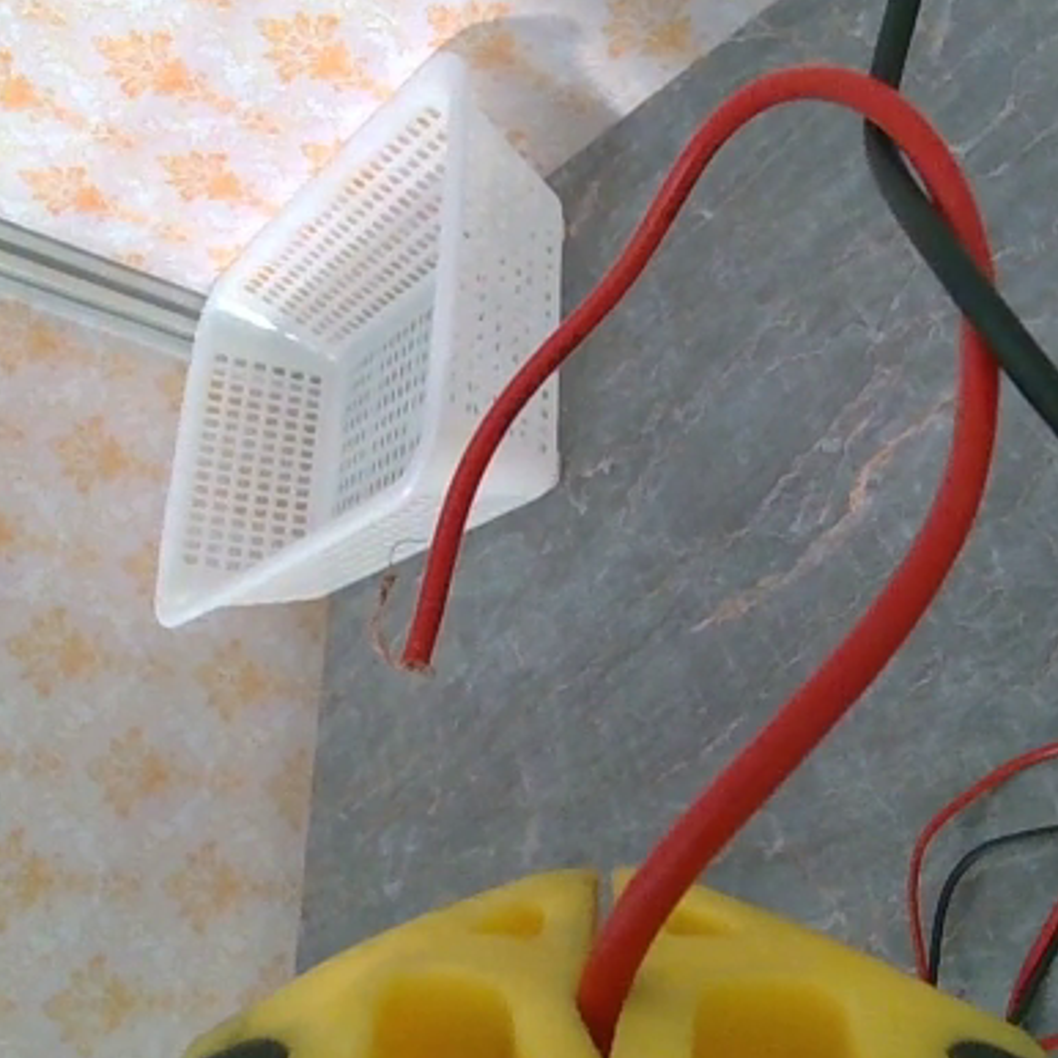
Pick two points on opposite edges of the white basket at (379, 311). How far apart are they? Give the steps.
Actual span ≈ 32.6 cm
Edges: (207, 609), (490, 124)
Apparent span = √((490 - 207)² + (609 - 124)²) = 562 px
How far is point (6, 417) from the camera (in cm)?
71.6
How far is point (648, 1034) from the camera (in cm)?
6.5
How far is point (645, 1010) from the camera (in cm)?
6.7
